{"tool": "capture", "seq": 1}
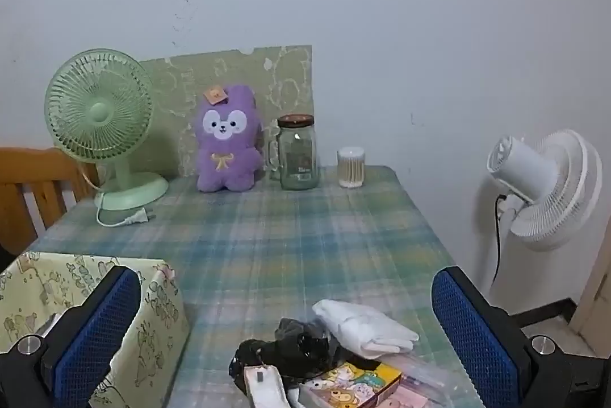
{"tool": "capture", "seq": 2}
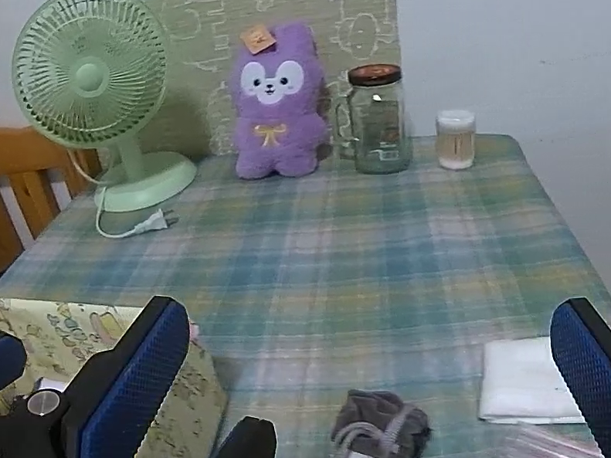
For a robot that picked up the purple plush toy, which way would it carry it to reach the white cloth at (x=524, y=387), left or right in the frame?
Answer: Right.
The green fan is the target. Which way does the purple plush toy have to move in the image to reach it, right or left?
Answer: Left.
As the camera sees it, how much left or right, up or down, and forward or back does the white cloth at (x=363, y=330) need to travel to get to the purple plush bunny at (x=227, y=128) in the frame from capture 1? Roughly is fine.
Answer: Left: 18 cm, up: 22 cm and forward: 44 cm.
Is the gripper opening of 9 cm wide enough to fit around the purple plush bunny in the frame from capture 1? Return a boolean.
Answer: False
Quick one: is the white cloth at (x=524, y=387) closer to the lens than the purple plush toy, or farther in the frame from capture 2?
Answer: Closer.
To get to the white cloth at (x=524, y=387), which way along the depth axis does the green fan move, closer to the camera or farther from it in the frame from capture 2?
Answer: Closer.
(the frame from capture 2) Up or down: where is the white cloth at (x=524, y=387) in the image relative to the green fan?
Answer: Down.
